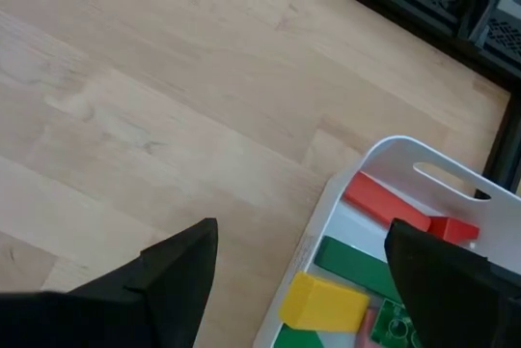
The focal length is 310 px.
Should a rope on the green bar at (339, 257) be pulled leftwards to centre it in the frame?
Yes
To set a cup down right next to the red-orange bar block at (367, 194), which side of the image should it go on, right or left?
Right
